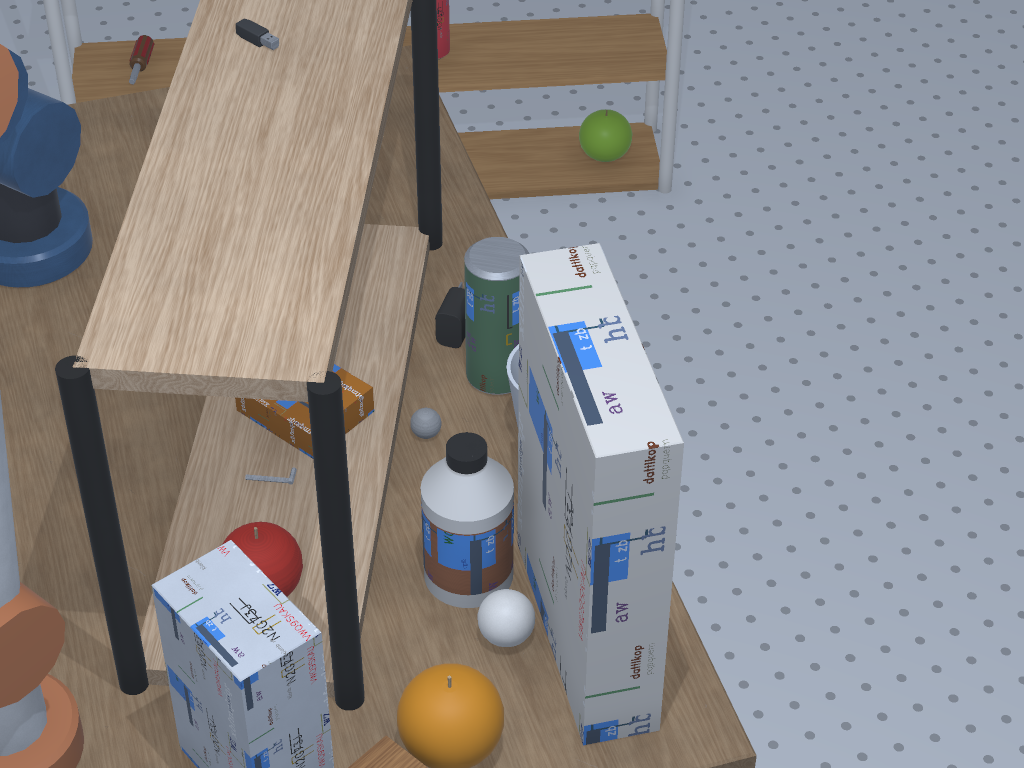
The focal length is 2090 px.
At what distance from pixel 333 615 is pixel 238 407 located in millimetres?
315

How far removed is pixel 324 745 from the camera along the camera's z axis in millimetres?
1409

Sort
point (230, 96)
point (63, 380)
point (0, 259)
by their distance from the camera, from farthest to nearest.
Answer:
1. point (0, 259)
2. point (230, 96)
3. point (63, 380)

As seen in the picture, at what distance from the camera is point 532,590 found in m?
1.591

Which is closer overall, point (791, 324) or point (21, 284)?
point (21, 284)

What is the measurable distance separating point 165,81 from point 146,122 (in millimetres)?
983

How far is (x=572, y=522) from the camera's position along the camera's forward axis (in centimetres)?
139.0

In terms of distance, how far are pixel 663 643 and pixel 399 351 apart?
17.21 inches

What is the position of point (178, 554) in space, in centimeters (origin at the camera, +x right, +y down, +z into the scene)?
(-25.4, 13.0, 159.3)

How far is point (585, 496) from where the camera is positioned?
1.333m

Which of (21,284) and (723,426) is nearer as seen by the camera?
(21,284)

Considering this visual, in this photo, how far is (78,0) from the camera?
3505 mm

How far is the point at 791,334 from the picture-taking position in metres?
2.908

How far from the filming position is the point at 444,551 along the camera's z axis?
1540mm

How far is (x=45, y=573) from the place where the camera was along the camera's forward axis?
1.602m

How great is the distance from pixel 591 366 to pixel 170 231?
301 millimetres

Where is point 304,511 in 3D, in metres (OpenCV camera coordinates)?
(-0.162, 0.099, 1.626)
